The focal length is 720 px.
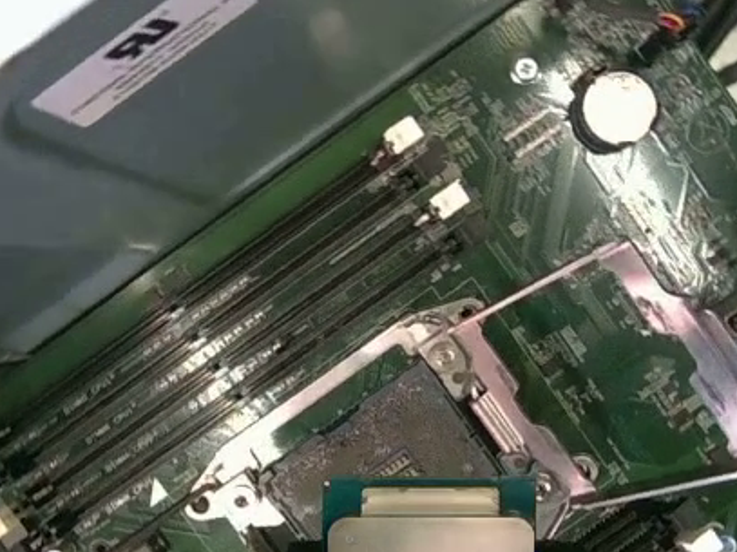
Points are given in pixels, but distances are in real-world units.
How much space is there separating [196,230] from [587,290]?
113mm

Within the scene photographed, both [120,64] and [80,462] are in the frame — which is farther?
[80,462]

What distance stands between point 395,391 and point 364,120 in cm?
7.7

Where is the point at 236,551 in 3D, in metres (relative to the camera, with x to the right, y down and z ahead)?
(-0.038, 0.080, 0.207)

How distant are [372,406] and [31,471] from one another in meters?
0.098

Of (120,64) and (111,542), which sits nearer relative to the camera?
(120,64)

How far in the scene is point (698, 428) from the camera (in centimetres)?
20.4

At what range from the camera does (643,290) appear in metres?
0.202

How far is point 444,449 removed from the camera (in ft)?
0.663

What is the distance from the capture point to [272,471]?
0.662 feet

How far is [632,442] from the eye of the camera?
20.4cm

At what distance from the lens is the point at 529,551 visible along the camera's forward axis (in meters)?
0.146

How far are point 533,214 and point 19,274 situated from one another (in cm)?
13.2

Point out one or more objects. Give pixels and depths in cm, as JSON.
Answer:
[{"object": "glossy green board", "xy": [535, 160], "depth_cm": 20.3}, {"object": "socket", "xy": [372, 431], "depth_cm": 20.2}]

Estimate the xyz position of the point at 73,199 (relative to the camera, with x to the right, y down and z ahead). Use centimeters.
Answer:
(-5.1, -1.3, 12.5)

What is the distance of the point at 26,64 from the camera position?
0.078 m

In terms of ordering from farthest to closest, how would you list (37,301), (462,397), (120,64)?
1. (462,397)
2. (37,301)
3. (120,64)

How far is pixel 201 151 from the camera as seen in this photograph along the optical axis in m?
0.147
